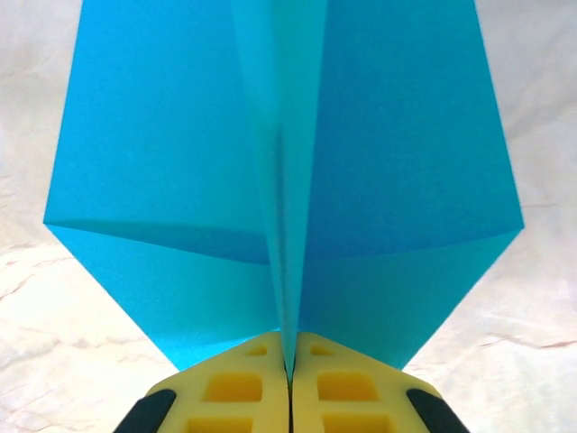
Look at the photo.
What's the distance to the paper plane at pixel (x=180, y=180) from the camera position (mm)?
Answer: 91
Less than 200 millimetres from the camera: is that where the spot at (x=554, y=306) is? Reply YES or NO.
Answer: YES
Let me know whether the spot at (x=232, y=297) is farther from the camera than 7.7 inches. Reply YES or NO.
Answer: NO
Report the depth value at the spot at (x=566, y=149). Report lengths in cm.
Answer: 9.9
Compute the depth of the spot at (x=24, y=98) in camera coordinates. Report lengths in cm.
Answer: 11.3
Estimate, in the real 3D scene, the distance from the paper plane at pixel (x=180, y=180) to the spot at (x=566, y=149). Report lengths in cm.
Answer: 10.7
